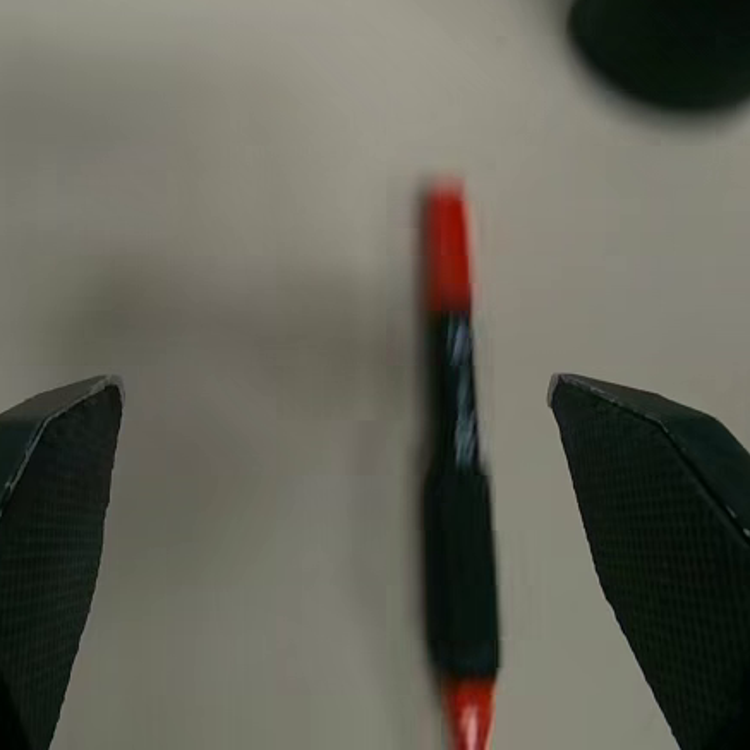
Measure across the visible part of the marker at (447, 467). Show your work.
Real size ≈ 1.3 cm
Edge pixels: (423, 469), (484, 465)
Size in the image = √((484 − 423)² + (469 − 465)²) = 61 px
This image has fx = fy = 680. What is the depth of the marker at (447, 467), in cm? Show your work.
Depth = focal length × real size ÷ size in the image = 680 × 1.3 ÷ 61 = 14.5 cm
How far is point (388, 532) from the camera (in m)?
0.148
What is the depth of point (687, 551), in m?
0.069
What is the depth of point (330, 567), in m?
0.143
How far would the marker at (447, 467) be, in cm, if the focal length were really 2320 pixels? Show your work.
Depth = focal length × real size ÷ size in the image = 2320 × 1.3 ÷ 61 = 49.4 cm
